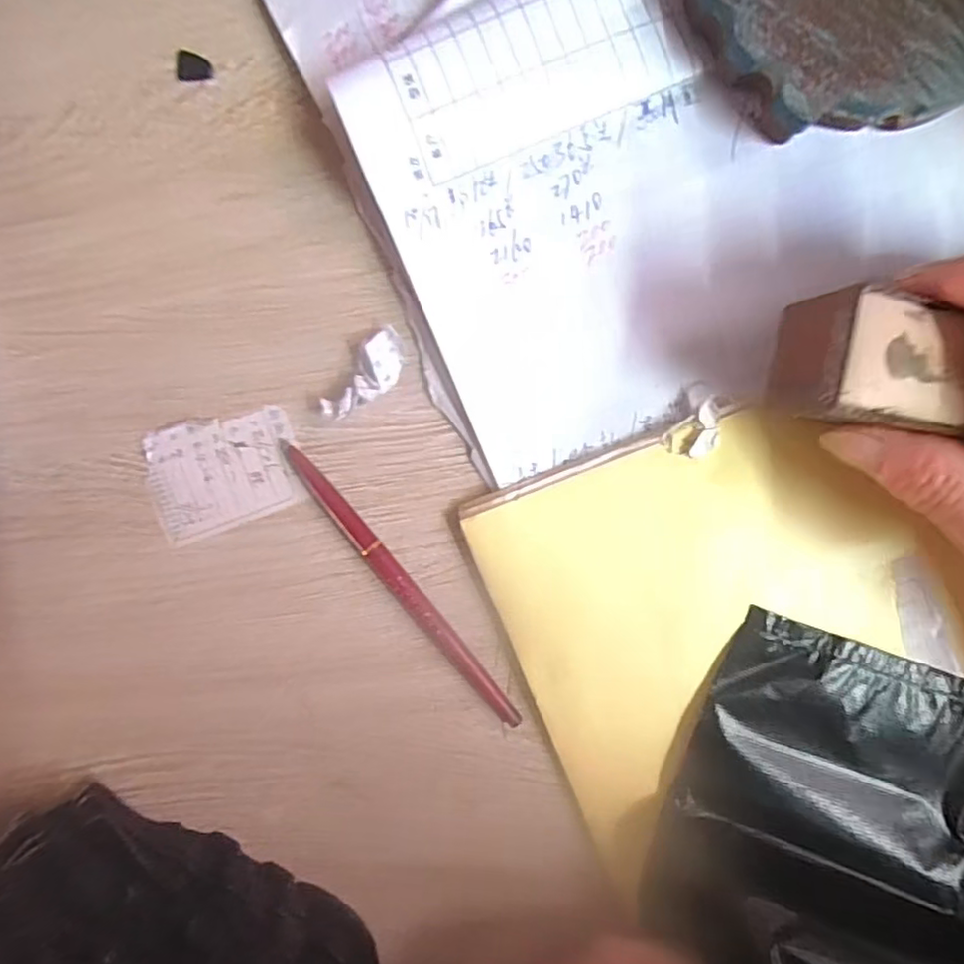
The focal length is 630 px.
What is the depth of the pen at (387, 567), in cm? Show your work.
Edge pixels: (281, 441), (517, 725)
Real size across the view ≈ 14.8 cm
Apparent size = √((517 - 281)² + (725 - 441)²) = 369 px
Depth = focal length · real size / apparent size = 630 · 14.8 / 369 = 25.3 cm
